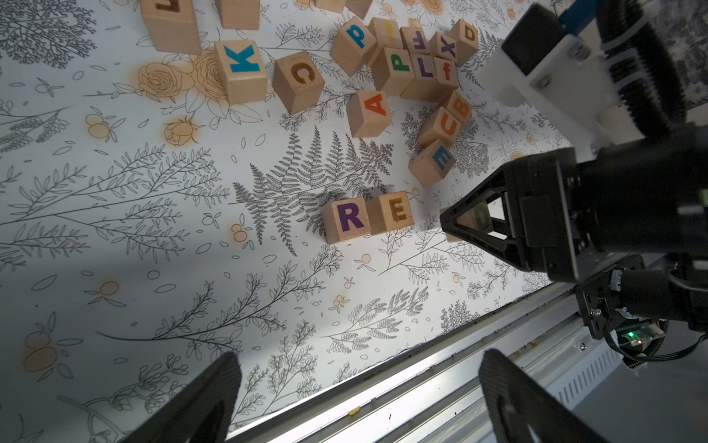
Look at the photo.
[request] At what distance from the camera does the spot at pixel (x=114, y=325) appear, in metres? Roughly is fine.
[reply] 0.15 m
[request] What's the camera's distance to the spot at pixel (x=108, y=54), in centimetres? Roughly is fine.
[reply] 17 cm
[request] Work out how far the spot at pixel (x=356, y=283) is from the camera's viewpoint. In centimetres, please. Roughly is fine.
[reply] 22 cm
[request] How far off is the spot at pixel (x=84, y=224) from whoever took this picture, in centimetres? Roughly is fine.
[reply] 15 cm
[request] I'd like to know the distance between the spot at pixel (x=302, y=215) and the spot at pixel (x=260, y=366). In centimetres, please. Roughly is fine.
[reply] 11 cm
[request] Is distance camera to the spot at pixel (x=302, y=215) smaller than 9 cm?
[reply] No
